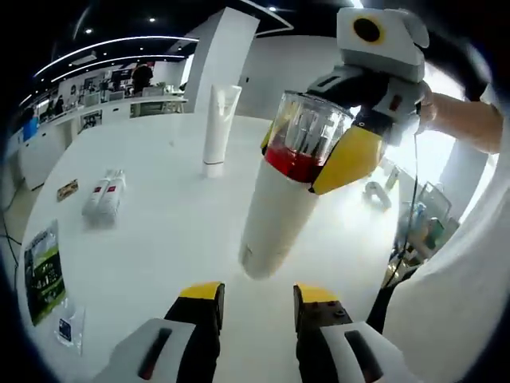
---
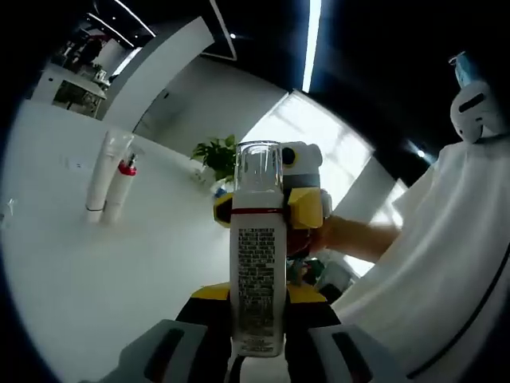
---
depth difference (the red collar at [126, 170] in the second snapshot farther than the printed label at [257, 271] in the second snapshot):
14.9 cm
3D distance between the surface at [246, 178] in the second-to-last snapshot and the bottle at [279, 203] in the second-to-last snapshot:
27.2 cm
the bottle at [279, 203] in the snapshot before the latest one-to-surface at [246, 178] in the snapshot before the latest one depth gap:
26.1 cm
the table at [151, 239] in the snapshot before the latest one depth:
18.2 cm
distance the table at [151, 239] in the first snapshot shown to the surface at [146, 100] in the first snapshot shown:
238.9 cm
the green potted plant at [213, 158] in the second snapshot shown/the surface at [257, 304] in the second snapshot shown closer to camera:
the surface at [257, 304] in the second snapshot shown
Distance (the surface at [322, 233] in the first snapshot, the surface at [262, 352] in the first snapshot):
22.0 cm
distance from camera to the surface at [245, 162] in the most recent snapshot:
9.4 cm
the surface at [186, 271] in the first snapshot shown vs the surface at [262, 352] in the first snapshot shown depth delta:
4.9 cm
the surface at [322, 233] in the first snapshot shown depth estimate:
28.4 cm
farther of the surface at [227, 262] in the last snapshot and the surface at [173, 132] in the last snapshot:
the surface at [173, 132] in the last snapshot
